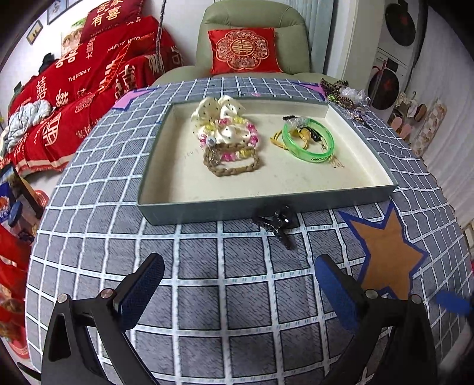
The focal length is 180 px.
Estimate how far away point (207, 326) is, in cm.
11.6
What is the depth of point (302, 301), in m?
0.128
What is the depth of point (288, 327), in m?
0.116
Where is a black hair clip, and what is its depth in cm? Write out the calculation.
Pixel: (283, 215)
Edge pixels: (272, 232), (290, 209)
Apparent size = √((290 − 272)² + (232 − 209)²) = 29 px
True size ≈ 2.7 cm
Depth = focal length × true size / apparent size = 180 × 2.7 / 29 = 16.8 cm
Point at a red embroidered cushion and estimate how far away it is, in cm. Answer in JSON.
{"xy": [246, 50], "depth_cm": 77.5}
